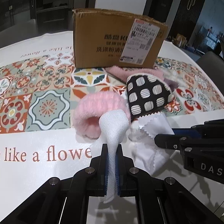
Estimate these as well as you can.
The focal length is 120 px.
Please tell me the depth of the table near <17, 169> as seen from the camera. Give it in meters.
Approximately 0.13 m.
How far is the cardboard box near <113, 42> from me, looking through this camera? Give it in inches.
Approximately 10 in.
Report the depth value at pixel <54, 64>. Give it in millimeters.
Approximately 292 mm.
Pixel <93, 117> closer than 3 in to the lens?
No.
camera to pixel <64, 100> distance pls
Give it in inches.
Approximately 9 in.
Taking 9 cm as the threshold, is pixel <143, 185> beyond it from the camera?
No.
